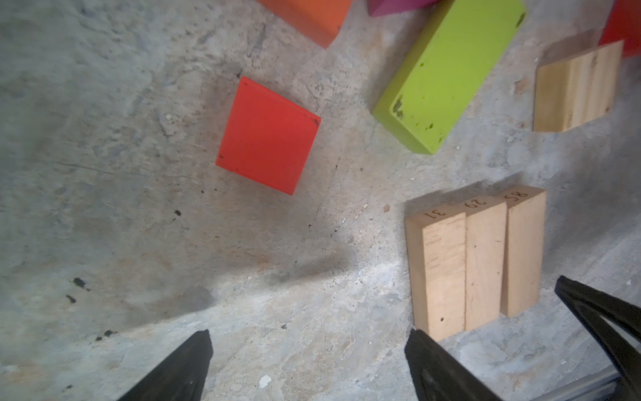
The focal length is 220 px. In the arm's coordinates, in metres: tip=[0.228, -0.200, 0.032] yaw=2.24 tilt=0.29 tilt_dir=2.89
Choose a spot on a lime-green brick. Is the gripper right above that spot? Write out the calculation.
Lime-green brick: at (470, 29)
Spot straight below the gripper: (294, 299)
Offset right in the picture ≈ 0.065 m
Offset up in the picture ≈ 0.113 m
Picture right, in the arm's axes = (cos(yaw), sin(yaw)) = (cos(2.24), sin(2.24)) = (-0.620, 0.784)
Picture up, in the arm's axes = (-sin(yaw), cos(yaw)) = (-0.784, -0.620)
Move = offset right × picture right + offset up × picture up = 0.065 × (-0.620, 0.784) + 0.113 × (-0.784, -0.620) = (-0.129, -0.019) m
New position = tip + move = (0.228, -0.200) + (-0.129, -0.019) = (0.099, -0.219) m
Length of the move = √((-0.129)² + (-0.019)²) = 0.130 m
Lined up (within 0.02 m)? 0.130 ≥ 0.02, so no
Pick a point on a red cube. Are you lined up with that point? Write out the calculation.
Red cube: at (272, 128)
Spot straight below the gripper: (294, 299)
Offset right in the picture ≈ -0.010 m
Offset up in the picture ≈ 0.079 m
Picture right, in the arm's axes = (cos(yaw), sin(yaw)) = (cos(2.24), sin(2.24)) = (-0.620, 0.784)
Picture up, in the arm's axes = (-sin(yaw), cos(yaw)) = (-0.784, -0.620)
Move = offset right × picture right + offset up × picture up = -0.010 × (-0.620, 0.784) + 0.079 × (-0.784, -0.620) = (-0.056, -0.057) m
New position = tip + move = (0.228, -0.200) + (-0.056, -0.057) = (0.172, -0.257) m
Length of the move = √((-0.056)² + (-0.057)²) = 0.080 m
Lined up (within 0.02 m)? 0.080 ≥ 0.02, so no
